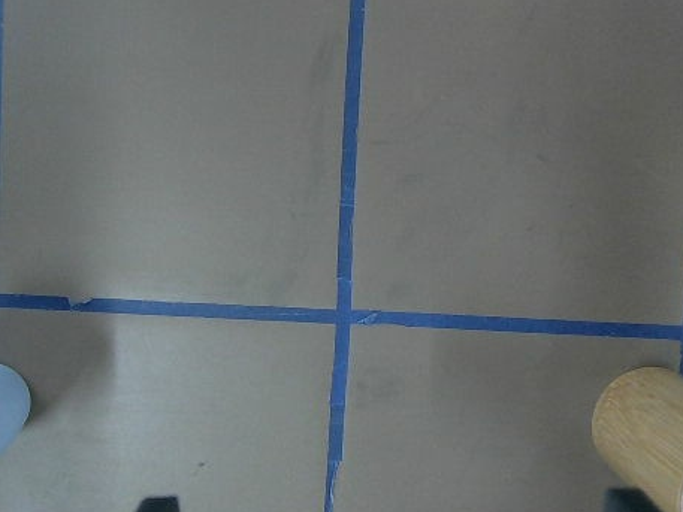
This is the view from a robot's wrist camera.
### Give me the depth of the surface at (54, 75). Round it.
47 centimeters.

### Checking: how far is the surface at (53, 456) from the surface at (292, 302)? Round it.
20 centimeters.

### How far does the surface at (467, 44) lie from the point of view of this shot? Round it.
46 centimeters.

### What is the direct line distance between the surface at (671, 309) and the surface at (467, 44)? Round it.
23 centimeters.

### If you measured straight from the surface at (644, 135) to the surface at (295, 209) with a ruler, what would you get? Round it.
24 centimeters.

